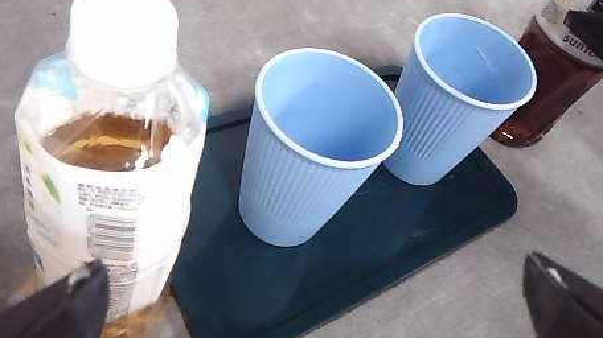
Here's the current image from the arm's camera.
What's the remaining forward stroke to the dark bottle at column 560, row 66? Something like 319 mm.
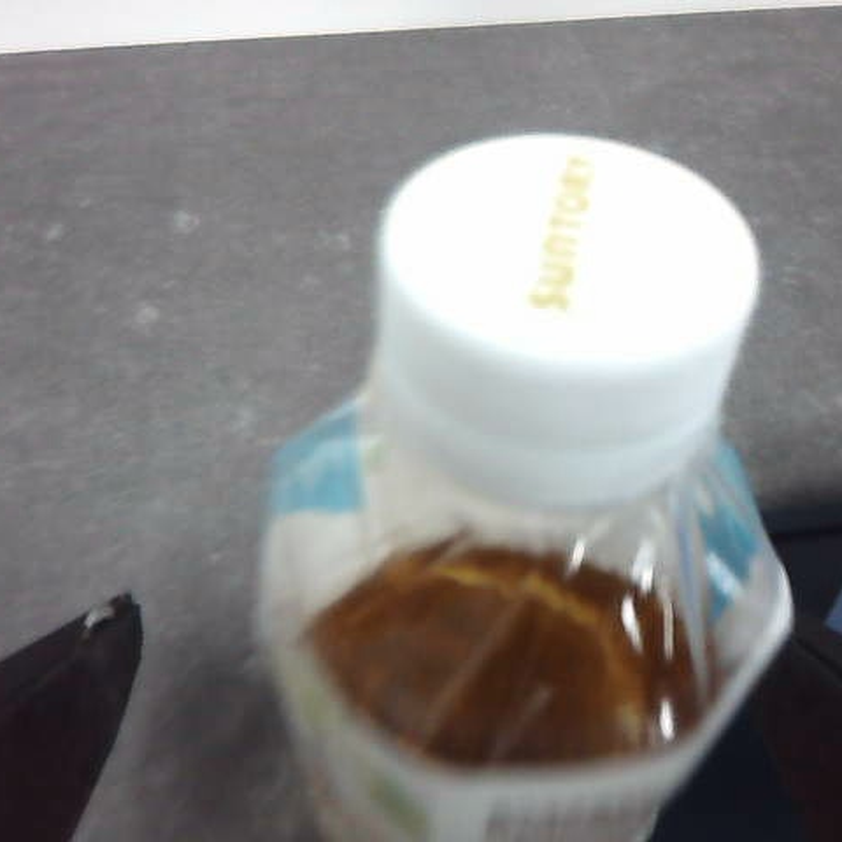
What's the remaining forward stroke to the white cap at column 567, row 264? Something like 27 mm.
